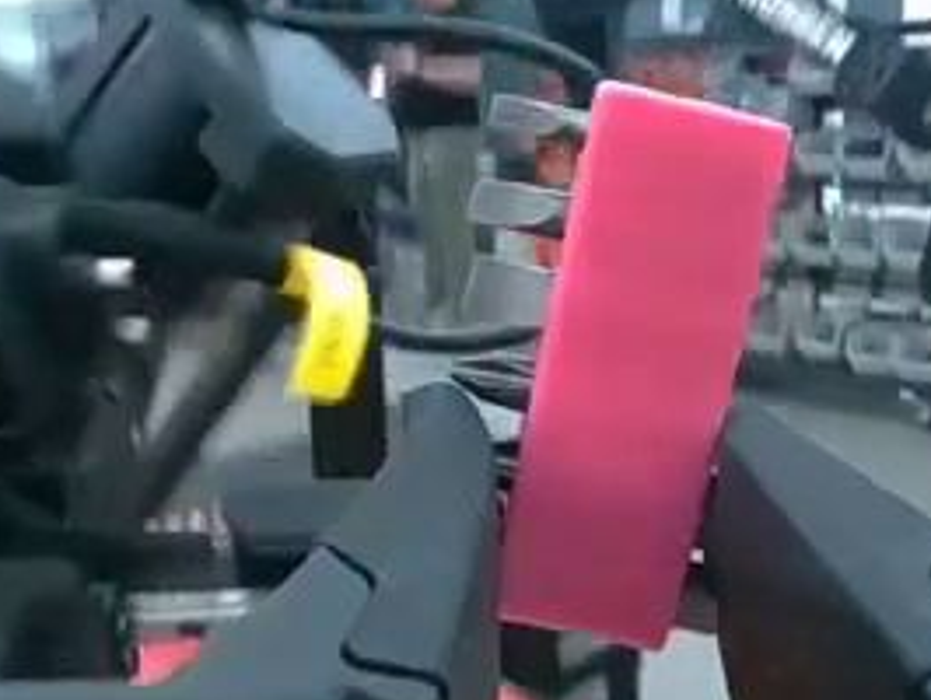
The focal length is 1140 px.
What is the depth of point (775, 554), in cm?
8.0
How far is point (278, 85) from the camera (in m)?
0.275
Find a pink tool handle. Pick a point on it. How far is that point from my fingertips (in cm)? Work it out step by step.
Where the fingertips would meet: at (593, 461), depth ≈ 11.0 cm
Pink tool handle: at (628, 355), depth ≈ 9.7 cm
Forward = object depth − fingertip depth = 9.7 − 11.0 = -1.3 cm
Right of the fingertips ≈ 0.2 cm
Down from the fingertips ≈ -1.1 cm
Distance = √(forward² + right² + down²) = √((-1.3)² + 0.2² + (-1.1)²) = 1.7 cm
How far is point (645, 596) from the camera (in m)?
0.102
